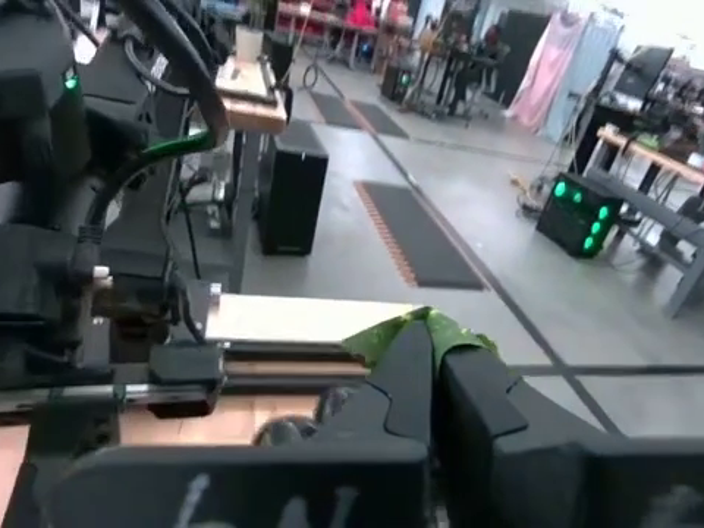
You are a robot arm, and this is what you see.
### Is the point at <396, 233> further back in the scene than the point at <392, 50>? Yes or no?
no

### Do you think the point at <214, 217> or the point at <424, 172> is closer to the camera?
the point at <214, 217>

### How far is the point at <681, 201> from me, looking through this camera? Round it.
3.4 m

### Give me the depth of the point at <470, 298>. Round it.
2.7 m

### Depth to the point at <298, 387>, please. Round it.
0.6 m

